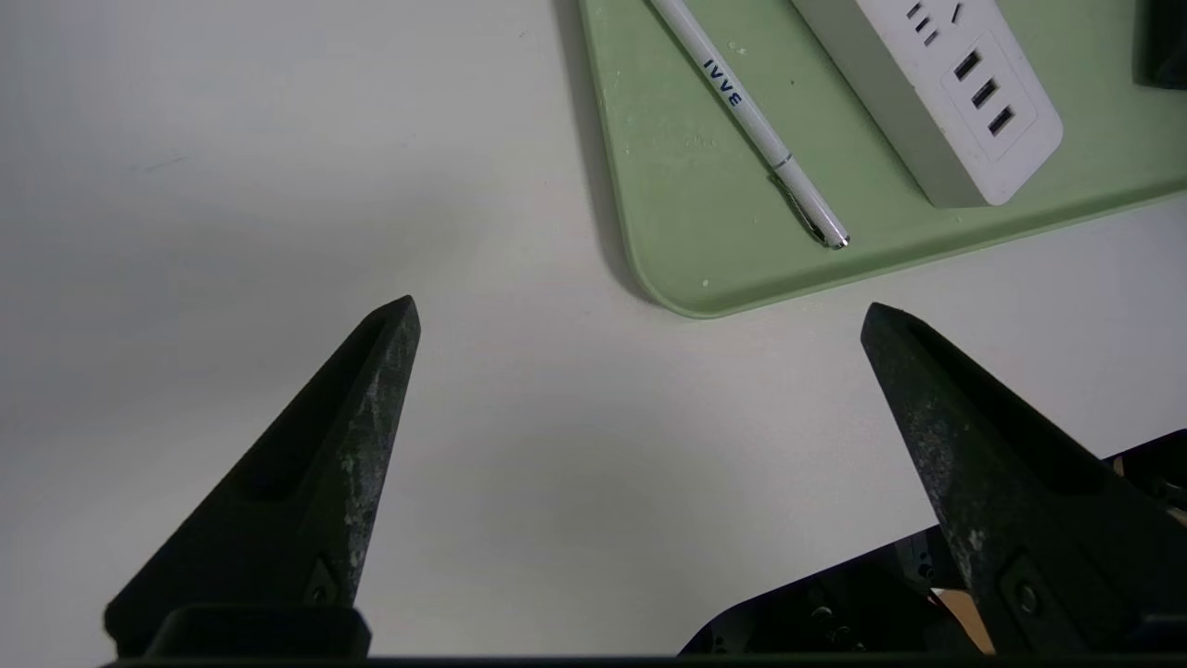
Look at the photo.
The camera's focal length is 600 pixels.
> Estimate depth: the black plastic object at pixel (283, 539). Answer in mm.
Roughly 69 millimetres.
